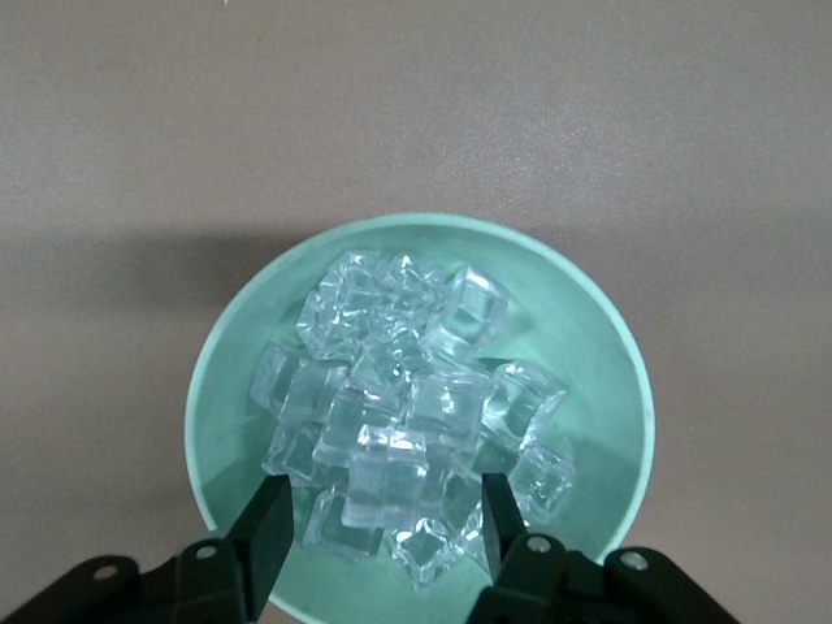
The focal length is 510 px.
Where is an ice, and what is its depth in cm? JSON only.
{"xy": [356, 545], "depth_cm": 17.4}
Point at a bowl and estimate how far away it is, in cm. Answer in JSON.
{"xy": [567, 328], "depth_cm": 16.1}
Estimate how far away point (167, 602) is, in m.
0.102
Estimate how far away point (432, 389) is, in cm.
17.4
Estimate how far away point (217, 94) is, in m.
0.175
